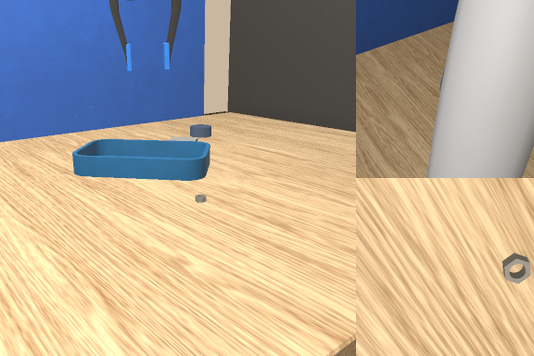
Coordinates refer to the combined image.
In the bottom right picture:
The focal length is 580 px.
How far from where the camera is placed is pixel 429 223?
0.934ft

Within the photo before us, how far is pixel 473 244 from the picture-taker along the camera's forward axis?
29.2 centimetres

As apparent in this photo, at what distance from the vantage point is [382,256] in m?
0.29

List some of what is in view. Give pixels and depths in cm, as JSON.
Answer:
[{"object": "nut", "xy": [520, 273], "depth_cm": 29.9}]

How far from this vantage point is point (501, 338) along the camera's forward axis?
0.32 meters
